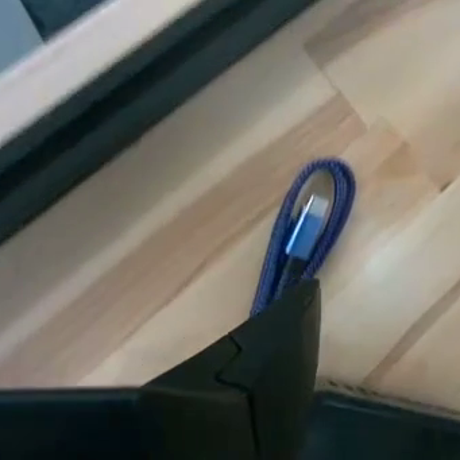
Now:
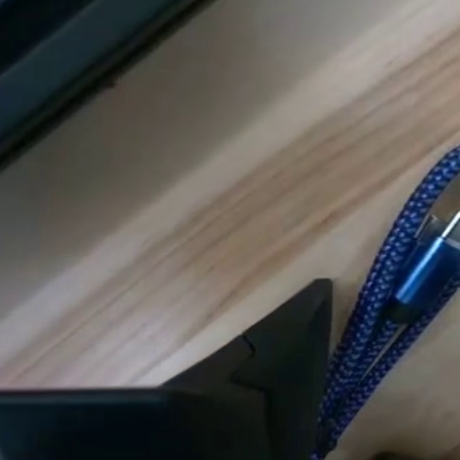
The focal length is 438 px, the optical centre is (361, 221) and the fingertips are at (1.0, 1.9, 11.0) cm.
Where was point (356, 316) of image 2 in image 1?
[264, 271]
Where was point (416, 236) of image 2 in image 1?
[292, 216]
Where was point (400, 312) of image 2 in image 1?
[290, 261]
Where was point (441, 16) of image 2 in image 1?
[312, 98]
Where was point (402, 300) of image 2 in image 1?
[290, 253]
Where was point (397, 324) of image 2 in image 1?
[292, 272]
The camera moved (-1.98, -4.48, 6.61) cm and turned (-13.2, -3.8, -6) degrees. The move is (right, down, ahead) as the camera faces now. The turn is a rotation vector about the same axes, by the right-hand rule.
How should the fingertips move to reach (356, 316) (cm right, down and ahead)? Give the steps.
Same point in image 1: (264, 271)
Lens distortion: small
With the camera's turn undone = (264, 271) rotated by (13.2, 3.8, 6) degrees = (295, 161)
Shift in y = 161 - 316 = -155 px
Pixels from centre = 161 - 221 = -60 px
Depth = (focal length * move down - pixels from centre * move ahead) / shift = (438 * (-4.48) - (-60) * 6.61) / (-155) = (-1962.24 - (-396.6)) / (-155) = -1565.64 / (-155) = 10.1 cm
Right of the camera = (x - centre x) * depth / focal length = (356 - 361) * 10.1 / 438 = -0.1 cm
Down from the camera = (y - centre y) * depth / focal length = (316 - 221) * 10.1 / 438 = 2.2 cm
Offset = (right, down, depth) - fingertips = (-0.1, 2.2, 10.1) - (1.0, 1.9, 11.0) = (-1.1, 0.3, -0.9) cm
Is that point where the fingertips would close? yes
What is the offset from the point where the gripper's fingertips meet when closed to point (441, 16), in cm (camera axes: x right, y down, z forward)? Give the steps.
Same point in image 1: (312, 98)
Lens distortion: small
With the camera's turn undone = (312, 98) rotated by (13.2, 3.8, 6) degrees = (358, -23)
Shift in x = 358 - 441 = -83 px
Pixels from centre = 358 - 361 = -3 px
Depth = (focal length * move right - pixels from centre * move ahead) / shift = (438 * (-1.98) - (-3) * 6.61) / (-83) = (-867.24 - (-19.83)) / (-83) = -847.41 / (-83) = 10.2 cm
Right of the camera = (x - centre x) * depth / focal length = (441 - 361) * 10.2 / 438 = 1.9 cm
Down from the camera = (y - centre y) * depth / focal length = (16 - 221) * 10.2 / 438 = -4.8 cm
Offset = (right, down, depth) - fingertips = (1.9, -4.8, 10.2) - (1.0, 1.9, 11.0) = (0.9, -6.7, -0.8) cm
Is that point where the fingertips would close? no
